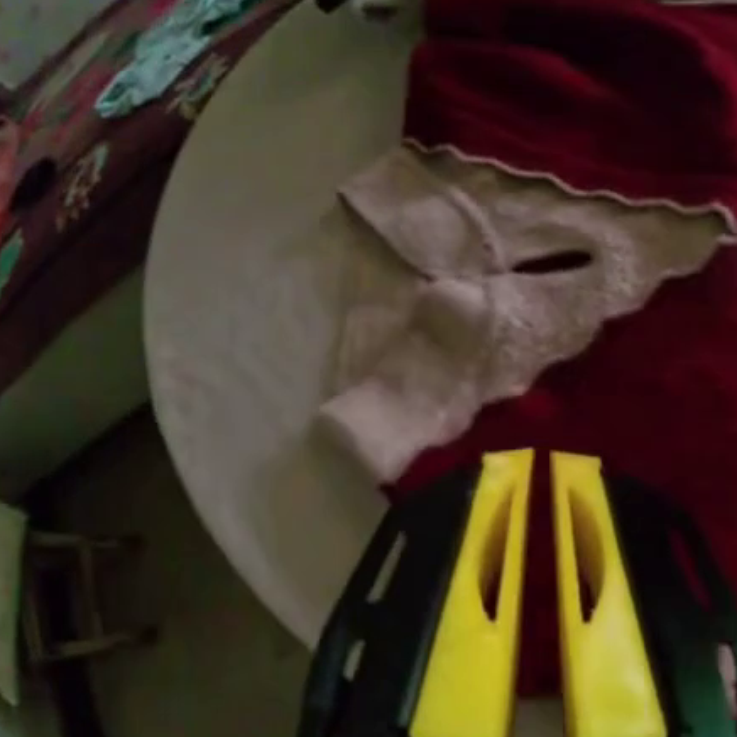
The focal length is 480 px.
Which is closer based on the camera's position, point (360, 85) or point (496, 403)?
point (496, 403)

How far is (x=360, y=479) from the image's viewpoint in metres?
0.28

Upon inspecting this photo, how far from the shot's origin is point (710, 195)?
226 millimetres

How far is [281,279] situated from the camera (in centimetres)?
36.7

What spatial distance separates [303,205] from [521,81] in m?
0.19

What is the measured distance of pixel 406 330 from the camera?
0.29 m

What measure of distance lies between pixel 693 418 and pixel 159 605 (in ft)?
5.30

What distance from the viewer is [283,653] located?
1.12 m

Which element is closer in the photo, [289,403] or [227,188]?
[289,403]

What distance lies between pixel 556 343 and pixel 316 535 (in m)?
0.18

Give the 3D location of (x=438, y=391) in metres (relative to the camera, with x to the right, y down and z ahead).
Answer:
(0.039, 0.013, 0.267)

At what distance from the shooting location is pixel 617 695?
51 millimetres

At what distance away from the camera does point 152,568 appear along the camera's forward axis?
1.43m

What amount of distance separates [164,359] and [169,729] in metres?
1.46

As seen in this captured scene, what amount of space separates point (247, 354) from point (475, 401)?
0.18 metres

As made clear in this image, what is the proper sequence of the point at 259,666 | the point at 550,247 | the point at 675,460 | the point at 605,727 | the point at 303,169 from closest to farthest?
the point at 605,727, the point at 675,460, the point at 550,247, the point at 303,169, the point at 259,666

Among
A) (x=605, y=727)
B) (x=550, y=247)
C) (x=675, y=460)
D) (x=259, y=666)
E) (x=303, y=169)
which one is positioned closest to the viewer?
(x=605, y=727)

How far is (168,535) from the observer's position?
1.44m

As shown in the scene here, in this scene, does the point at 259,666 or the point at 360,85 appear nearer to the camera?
the point at 360,85

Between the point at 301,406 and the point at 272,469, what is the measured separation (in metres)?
0.04

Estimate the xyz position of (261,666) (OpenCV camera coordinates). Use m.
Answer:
(-0.343, 0.764, 1.143)

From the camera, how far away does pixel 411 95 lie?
337 mm

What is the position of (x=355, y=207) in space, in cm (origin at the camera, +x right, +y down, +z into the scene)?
(-1.4, -11.4, 34.3)
